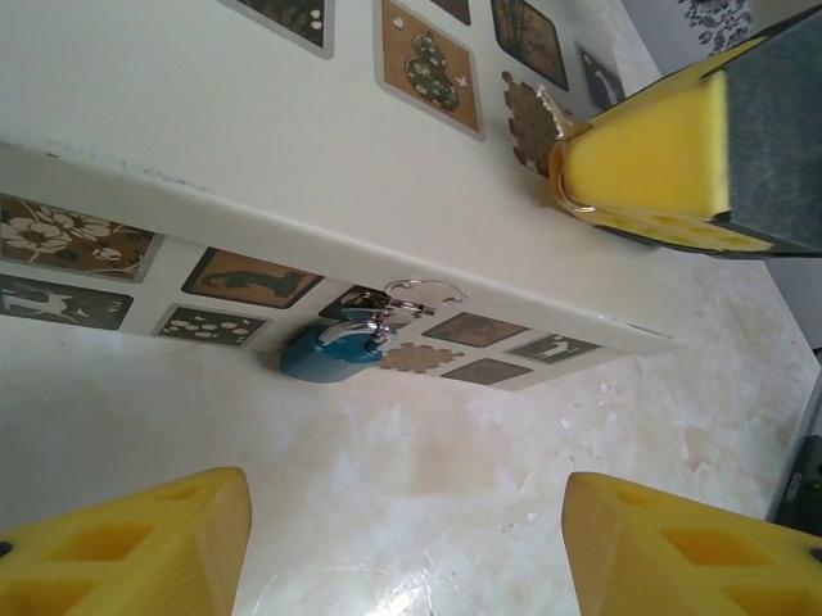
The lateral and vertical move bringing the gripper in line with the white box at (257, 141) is 29 mm to the left and 59 mm up.
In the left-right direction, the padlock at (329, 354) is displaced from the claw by 23 mm to the left.
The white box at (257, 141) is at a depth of 96 mm.
